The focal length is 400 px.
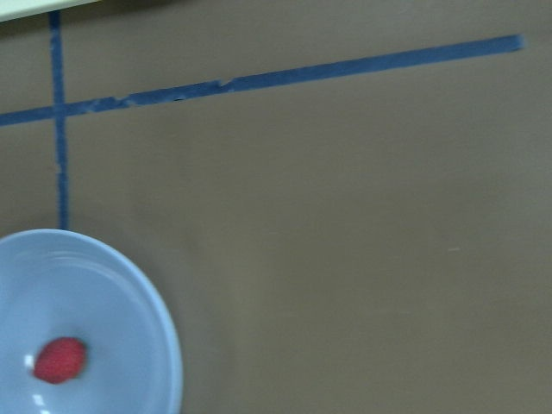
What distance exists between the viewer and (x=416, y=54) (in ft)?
0.835

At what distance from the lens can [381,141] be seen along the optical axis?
0.259m

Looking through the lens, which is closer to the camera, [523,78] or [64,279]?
[523,78]

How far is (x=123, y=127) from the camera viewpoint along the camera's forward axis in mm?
295

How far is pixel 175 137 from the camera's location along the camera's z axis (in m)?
0.287

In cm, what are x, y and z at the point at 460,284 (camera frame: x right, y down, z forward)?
(11.4, 4.9, 24.9)

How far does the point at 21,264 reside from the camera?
296mm

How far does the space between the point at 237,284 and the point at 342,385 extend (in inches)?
3.78

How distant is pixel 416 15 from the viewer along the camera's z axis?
25.5cm

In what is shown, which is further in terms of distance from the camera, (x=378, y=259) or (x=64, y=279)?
(x=64, y=279)

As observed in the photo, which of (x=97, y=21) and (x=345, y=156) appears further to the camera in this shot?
(x=97, y=21)

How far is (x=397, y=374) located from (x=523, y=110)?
182 millimetres

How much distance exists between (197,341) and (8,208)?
0.185 m

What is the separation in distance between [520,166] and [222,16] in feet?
0.723

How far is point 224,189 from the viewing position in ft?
0.916

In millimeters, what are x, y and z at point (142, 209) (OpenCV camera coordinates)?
(-98, 3, 290)

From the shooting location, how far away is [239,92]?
0.279m

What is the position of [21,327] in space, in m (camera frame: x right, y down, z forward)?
(-0.196, 0.093, 0.304)

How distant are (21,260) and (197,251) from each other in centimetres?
13.4

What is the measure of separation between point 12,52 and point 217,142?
0.188 m

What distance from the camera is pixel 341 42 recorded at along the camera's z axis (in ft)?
0.870
